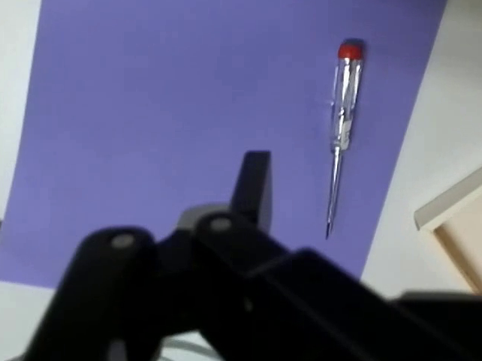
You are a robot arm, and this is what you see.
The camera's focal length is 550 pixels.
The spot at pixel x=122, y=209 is 0 mm above the table.
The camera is 373 mm above the table.
